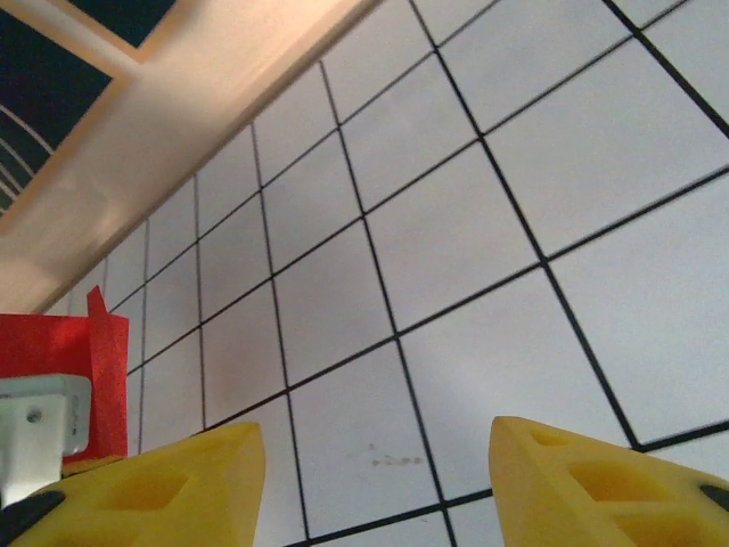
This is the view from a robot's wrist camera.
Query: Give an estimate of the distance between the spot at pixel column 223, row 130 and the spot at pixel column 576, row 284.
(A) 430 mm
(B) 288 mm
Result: (A) 430 mm
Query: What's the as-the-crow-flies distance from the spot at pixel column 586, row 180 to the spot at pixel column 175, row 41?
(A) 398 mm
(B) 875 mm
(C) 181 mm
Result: (A) 398 mm
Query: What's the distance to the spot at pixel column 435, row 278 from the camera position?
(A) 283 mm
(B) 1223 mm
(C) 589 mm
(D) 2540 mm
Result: (A) 283 mm
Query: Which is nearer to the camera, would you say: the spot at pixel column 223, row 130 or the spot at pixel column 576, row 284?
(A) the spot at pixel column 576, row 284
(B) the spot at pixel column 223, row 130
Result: (A) the spot at pixel column 576, row 284
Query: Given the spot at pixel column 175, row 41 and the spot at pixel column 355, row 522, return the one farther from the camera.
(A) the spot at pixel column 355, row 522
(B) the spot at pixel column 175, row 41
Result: (B) the spot at pixel column 175, row 41
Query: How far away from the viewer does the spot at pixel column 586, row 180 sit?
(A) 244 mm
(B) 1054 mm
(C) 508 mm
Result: (A) 244 mm
